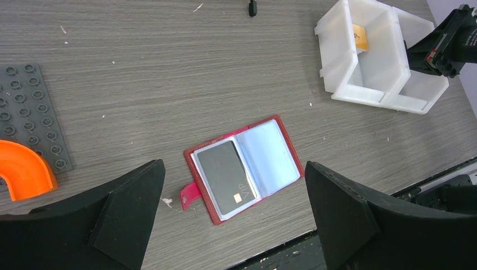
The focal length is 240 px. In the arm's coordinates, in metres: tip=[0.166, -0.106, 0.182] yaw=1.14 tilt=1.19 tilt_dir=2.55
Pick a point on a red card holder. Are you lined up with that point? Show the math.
Red card holder: pixel (194, 191)
Spot straight below the gripper: (184, 186)
Gap right in the image ≈ 0.014 m
Gap up in the image ≈ -0.006 m
Image right, in the arm's axes = (cos(yaw), sin(yaw)) = (cos(1.14), sin(1.14)) = (0.418, 0.909)
Image up, in the arm's axes = (-sin(yaw), cos(yaw)) = (-0.909, 0.418)
Move = gap right · image right + gap up · image up = 0.014 · (0.418, 0.909) + (-0.006) · (-0.909, 0.418) = (0.011, 0.010) m
New position = tip + move = (0.166, -0.106) + (0.011, 0.010) = (0.177, -0.096) m
Length of the move = √(0.011² + 0.010²) = 0.015 m
Lined up (within 0.02 m)? 0.015 < 0.02, so yes
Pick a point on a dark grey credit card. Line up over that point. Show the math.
Dark grey credit card: pixel (221, 163)
Spot straight below the gripper: (184, 186)
Gap right in the image ≈ 0.047 m
Gap up in the image ≈ 0.030 m
Image right, in the arm's axes = (cos(yaw), sin(yaw)) = (cos(1.14), sin(1.14)) = (0.418, 0.909)
Image up, in the arm's axes = (-sin(yaw), cos(yaw)) = (-0.909, 0.418)
Move = gap right · image right + gap up · image up = 0.047 · (0.418, 0.909) + 0.030 · (-0.909, 0.418) = (-0.008, 0.055) m
New position = tip + move = (0.166, -0.106) + (-0.008, 0.055) = (0.158, -0.051) m
Length of the move = √((-0.008)² + 0.055²) = 0.056 m
Lined up already (within 0.02 m)? 0.056 ≥ 0.02, so no
